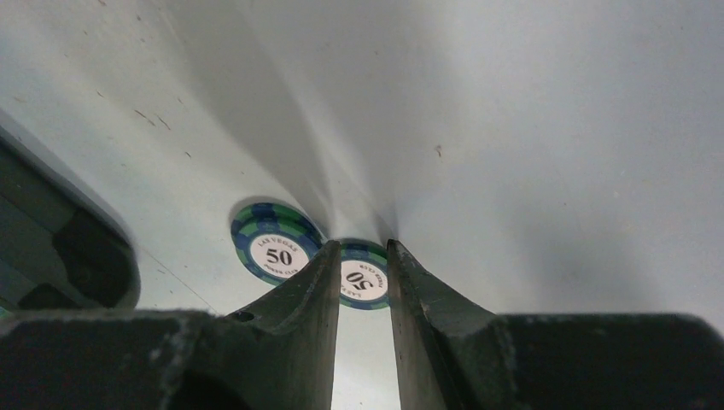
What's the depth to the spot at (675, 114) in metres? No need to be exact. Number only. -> 0.10
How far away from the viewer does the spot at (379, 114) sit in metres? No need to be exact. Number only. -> 0.12
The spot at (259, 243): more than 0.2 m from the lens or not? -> no
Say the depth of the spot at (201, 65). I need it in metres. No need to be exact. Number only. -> 0.12
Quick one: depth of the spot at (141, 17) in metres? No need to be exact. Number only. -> 0.11
